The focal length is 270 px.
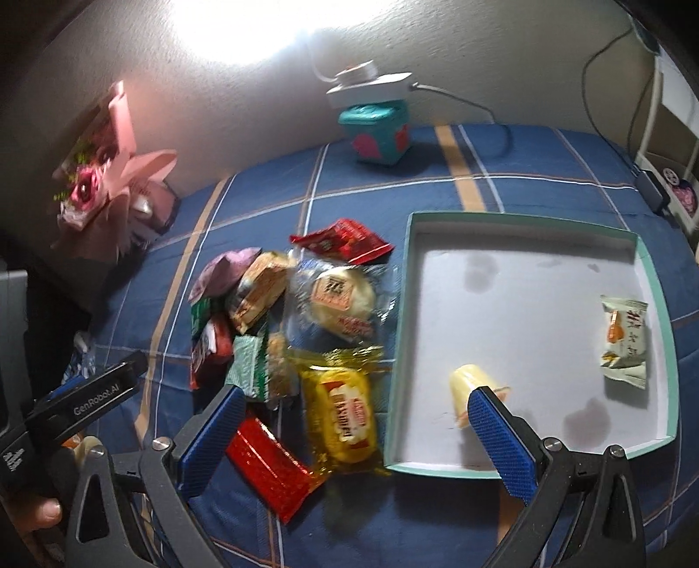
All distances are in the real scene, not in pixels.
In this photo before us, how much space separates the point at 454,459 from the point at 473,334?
0.107m

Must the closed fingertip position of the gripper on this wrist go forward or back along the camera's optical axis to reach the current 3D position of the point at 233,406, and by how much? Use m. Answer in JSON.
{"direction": "back", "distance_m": 0.034}

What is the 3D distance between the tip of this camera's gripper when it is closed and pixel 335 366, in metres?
0.078

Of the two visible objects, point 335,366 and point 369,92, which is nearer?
point 335,366

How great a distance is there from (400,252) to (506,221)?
11.9cm

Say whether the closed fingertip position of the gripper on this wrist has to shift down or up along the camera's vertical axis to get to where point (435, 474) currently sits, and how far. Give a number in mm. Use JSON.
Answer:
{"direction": "down", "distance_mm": 81}

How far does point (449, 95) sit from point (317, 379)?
0.374m

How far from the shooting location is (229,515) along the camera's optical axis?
0.633ft

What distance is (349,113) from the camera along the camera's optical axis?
29.6 cm

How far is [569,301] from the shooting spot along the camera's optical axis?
199 millimetres

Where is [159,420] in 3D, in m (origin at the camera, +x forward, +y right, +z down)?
(0.263, -0.257, 0.149)

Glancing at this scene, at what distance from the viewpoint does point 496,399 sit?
0.299 feet

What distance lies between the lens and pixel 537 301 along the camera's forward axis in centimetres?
21.0

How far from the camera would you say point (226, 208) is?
415mm

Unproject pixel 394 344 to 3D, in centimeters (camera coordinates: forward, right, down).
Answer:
(23.6, 3.6, 3.3)

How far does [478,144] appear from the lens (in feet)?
1.071

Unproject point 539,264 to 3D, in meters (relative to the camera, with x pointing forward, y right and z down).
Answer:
(0.223, 0.189, -0.043)

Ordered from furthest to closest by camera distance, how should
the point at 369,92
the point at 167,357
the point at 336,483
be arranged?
the point at 167,357, the point at 369,92, the point at 336,483

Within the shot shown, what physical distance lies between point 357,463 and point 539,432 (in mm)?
151

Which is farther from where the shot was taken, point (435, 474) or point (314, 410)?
point (314, 410)

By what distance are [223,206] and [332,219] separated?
0.243 metres

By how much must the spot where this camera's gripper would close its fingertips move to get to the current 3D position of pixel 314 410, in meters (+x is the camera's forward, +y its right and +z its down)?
(0.062, -0.031, 0.041)

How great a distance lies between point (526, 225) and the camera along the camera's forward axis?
0.227m

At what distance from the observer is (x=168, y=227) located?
46.6cm

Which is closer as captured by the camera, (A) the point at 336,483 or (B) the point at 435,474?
(B) the point at 435,474

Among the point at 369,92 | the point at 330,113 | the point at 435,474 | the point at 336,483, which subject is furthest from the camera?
the point at 330,113

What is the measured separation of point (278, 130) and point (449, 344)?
1.472ft
